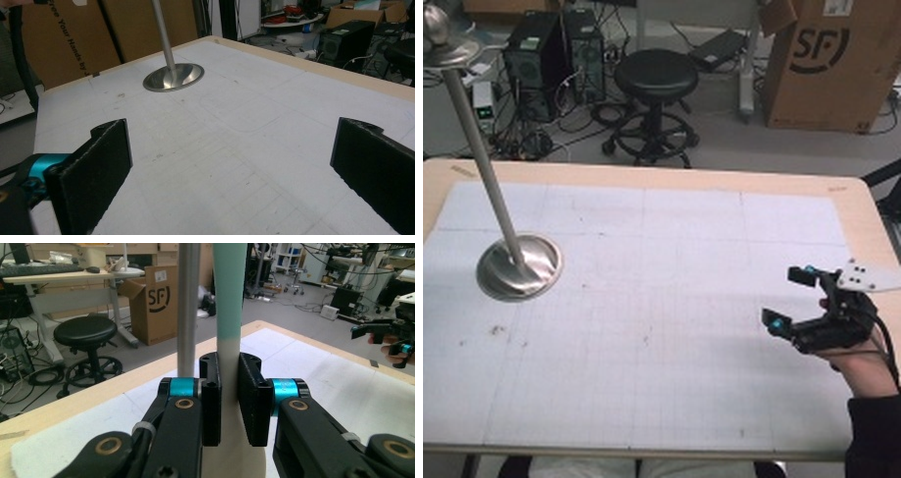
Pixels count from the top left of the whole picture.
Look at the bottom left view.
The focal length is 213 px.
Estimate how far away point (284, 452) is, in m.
0.070
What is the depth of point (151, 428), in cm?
6.4
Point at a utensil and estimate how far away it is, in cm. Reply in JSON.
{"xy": [230, 297], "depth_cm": 8.6}
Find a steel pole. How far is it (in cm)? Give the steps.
Location: (189, 306)
Endpoints: (177, 309), (197, 309)
Apparent size = 197 - 177 = 20 px
Actual size: about 1.8 cm
Distance = focal length * actual size / apparent size = 213 * 1.8 / 20 = 19.2 cm
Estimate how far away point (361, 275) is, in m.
2.722
